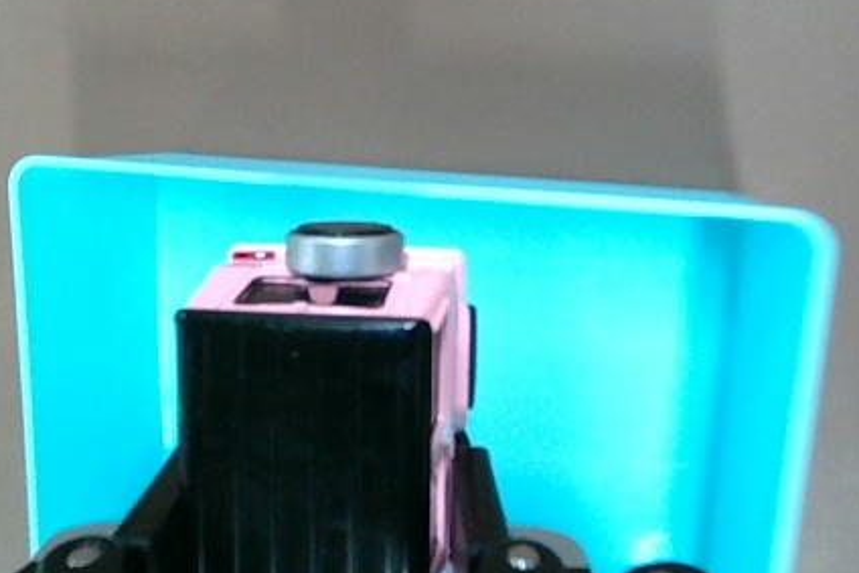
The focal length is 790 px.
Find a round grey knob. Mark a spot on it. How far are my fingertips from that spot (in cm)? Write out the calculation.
Where the fingertips would meet: pixel (334, 488), depth ≈ 16.4 cm
Round grey knob: pixel (329, 250), depth ≈ 13.4 cm
Ahead = object depth - fingertip depth = 13.4 - 16.4 = -3.0 cm
Right of the fingertips ≈ 0.1 cm
Down from the fingertips ≈ -5.2 cm
Total distance = √(ahead² + right² + down²) = √((-3.0)² + 0.1² + (-5.2)²) = 6.0 cm
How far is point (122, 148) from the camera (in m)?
0.415
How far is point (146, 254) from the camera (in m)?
0.408
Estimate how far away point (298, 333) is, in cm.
12.0
